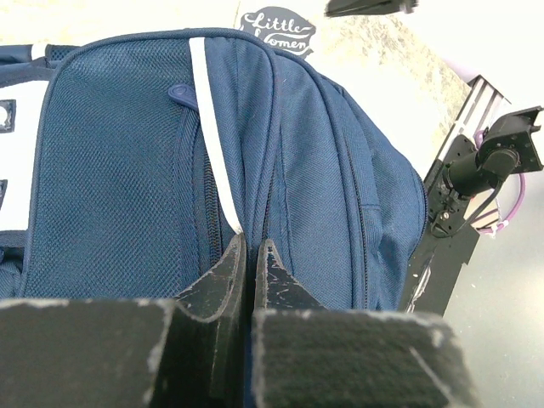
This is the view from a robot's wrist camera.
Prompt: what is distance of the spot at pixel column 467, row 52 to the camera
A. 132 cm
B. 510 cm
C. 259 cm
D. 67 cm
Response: D.

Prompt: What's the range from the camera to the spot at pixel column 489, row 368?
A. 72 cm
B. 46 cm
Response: B.

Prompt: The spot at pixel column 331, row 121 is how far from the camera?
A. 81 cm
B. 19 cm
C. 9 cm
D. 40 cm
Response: B.

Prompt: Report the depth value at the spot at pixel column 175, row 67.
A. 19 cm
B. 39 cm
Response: A.

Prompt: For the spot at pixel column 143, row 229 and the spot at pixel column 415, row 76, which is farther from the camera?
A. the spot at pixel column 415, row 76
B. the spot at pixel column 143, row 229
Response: A.

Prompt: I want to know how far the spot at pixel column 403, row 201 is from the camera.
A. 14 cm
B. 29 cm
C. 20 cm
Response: C.

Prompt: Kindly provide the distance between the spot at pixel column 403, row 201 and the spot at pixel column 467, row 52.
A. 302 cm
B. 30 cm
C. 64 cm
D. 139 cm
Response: C.

